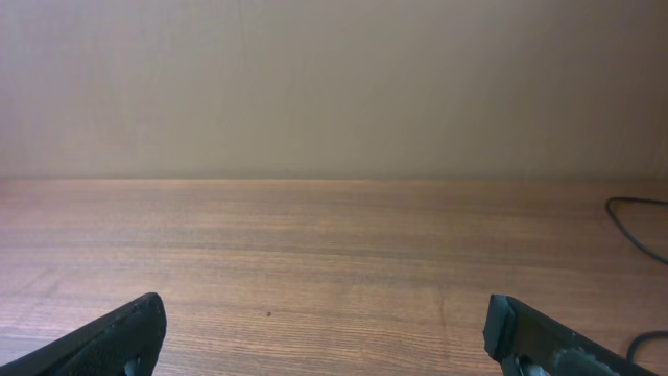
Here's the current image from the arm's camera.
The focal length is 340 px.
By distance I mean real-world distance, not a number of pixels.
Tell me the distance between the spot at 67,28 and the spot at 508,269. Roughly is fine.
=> My estimate is 31 in.
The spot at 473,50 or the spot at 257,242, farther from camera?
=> The farther one is the spot at 473,50.
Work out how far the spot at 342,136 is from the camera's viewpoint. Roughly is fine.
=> Approximately 24 in.
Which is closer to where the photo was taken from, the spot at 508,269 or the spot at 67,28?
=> The spot at 508,269.
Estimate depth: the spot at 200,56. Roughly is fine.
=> Its depth is about 23 in.
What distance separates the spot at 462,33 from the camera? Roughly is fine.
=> Around 21 in.
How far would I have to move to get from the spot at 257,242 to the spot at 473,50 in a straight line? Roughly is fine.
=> Roughly 18 in.
